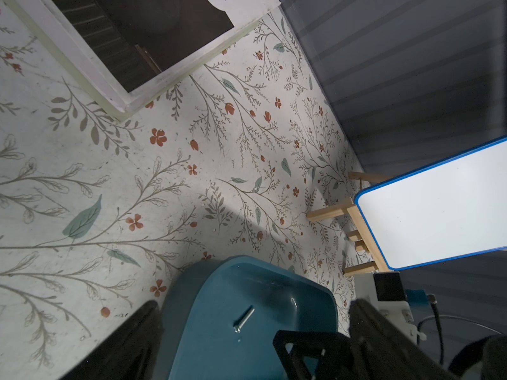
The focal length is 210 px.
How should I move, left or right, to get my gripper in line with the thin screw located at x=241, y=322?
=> Left
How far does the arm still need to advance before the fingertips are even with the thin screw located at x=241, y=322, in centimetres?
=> Approximately 9.9 centimetres
